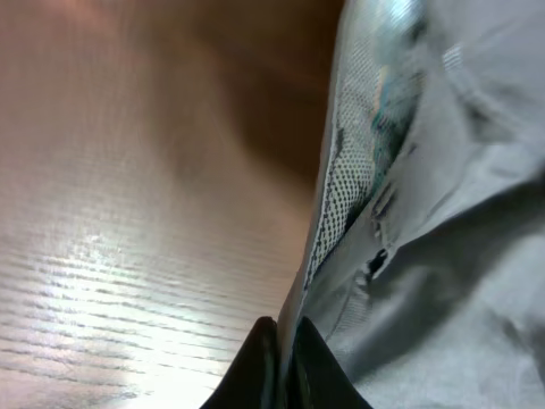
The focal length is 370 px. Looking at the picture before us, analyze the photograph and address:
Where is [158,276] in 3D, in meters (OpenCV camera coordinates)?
(-0.062, 0.039, 0.201)

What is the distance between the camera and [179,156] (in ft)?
0.632

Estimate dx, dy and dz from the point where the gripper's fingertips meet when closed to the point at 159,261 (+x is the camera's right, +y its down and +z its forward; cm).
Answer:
(-6.3, -0.3, 10.5)

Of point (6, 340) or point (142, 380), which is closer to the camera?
point (6, 340)

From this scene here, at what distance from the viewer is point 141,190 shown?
19.1 cm

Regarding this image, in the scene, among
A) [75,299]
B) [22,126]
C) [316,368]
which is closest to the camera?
[316,368]

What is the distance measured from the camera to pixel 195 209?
7.88 inches

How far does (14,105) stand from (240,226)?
12.1 centimetres

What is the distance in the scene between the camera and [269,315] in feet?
0.734

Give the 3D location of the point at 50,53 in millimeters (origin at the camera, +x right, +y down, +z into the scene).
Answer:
(-101, -68, 169)

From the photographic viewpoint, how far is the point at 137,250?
19.6 centimetres

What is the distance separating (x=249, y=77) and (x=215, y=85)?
19 mm

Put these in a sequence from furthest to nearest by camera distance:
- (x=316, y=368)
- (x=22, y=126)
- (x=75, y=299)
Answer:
(x=75, y=299), (x=22, y=126), (x=316, y=368)

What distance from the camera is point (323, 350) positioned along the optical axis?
72 mm

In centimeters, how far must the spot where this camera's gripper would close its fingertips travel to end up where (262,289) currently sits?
12.6

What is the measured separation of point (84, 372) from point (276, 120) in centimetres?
17.1

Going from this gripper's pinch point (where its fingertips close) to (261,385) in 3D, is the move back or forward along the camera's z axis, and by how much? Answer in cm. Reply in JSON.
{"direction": "back", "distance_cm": 3.4}

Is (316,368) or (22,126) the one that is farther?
(22,126)

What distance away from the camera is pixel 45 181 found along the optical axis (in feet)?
0.584

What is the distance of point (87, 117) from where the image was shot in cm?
17.8

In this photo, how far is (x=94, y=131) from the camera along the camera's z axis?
0.590ft

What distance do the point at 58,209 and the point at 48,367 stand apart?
3.32 inches

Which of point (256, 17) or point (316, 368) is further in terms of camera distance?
point (256, 17)

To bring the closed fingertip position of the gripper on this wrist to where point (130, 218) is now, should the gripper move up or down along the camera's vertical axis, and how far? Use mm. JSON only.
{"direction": "up", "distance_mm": 27}

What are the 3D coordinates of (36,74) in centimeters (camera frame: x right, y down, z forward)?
(-10.7, -5.9, 16.9)

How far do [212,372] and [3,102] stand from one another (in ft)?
0.580

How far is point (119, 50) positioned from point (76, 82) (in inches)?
0.98
